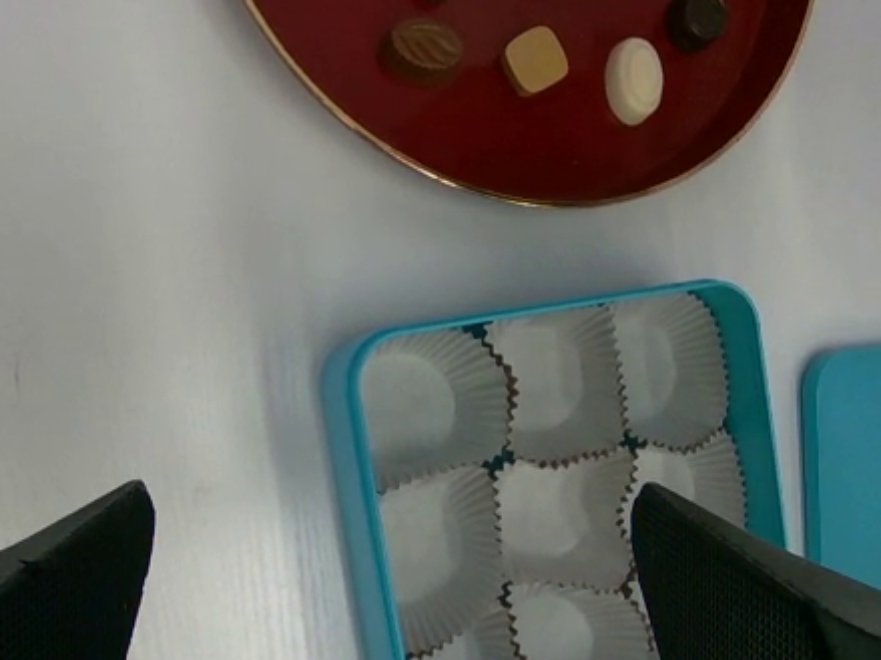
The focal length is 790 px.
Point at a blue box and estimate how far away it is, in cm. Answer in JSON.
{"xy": [731, 303], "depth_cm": 34.3}
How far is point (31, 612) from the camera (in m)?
0.10
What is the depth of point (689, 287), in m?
0.33
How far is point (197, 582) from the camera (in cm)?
32.5
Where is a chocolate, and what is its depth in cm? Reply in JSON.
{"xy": [422, 51], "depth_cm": 33.1}
